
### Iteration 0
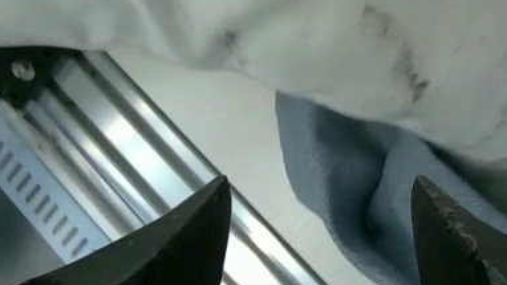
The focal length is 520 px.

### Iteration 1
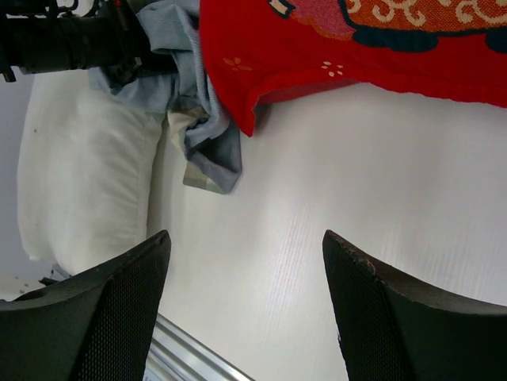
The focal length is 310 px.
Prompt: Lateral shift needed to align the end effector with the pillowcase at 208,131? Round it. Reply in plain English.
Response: It's 2 in to the left.

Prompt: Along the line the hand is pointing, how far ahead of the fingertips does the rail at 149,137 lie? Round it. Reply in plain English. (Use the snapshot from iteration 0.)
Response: Approx. 5 in.

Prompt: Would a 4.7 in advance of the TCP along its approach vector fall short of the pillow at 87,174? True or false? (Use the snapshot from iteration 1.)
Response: true

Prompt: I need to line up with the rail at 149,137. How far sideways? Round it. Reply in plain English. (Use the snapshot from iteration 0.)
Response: Around 5 in to the left.

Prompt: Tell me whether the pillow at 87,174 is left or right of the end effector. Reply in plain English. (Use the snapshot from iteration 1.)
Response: I'm going with left.

